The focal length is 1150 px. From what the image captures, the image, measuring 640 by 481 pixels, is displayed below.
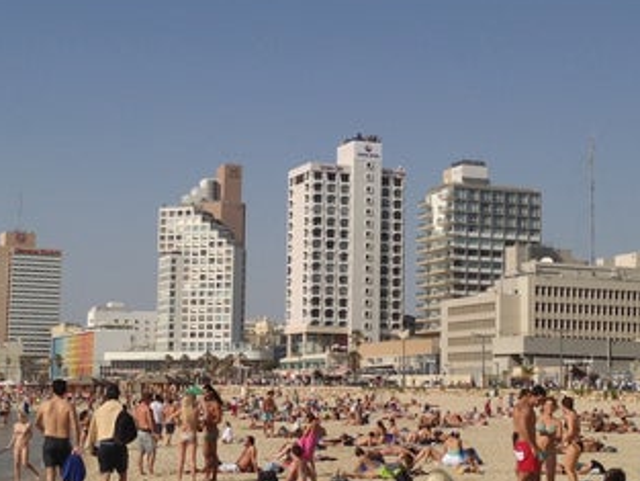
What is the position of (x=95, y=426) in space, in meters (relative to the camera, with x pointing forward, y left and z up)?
(15.21, 2.98, -2.46)

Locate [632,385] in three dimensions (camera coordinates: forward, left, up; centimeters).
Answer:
(7792, -2111, -980)

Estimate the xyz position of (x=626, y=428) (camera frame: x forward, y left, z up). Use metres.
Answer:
(38.39, -10.20, -6.26)

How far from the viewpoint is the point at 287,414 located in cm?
5664

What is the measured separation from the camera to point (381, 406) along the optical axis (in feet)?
245

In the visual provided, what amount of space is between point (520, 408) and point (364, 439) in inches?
824

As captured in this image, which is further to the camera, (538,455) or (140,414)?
(140,414)

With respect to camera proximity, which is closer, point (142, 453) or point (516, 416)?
point (516, 416)

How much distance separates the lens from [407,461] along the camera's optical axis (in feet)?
65.9

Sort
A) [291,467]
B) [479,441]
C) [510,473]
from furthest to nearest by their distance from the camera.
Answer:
[479,441]
[510,473]
[291,467]

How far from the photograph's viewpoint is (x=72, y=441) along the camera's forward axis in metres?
14.8

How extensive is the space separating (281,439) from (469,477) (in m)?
21.3

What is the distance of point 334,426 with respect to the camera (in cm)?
5060

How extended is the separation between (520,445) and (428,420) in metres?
25.3

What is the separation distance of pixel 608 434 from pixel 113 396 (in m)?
25.2

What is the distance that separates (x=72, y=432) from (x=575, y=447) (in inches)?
282

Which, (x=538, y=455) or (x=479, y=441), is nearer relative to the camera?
(x=538, y=455)

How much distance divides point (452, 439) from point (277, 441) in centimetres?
1766

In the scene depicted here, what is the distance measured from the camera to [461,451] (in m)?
23.0

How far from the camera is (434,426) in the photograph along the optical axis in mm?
40689

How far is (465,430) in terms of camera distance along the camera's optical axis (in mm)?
44478

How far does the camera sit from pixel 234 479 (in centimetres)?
2086

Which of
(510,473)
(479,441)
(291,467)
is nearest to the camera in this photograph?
(291,467)
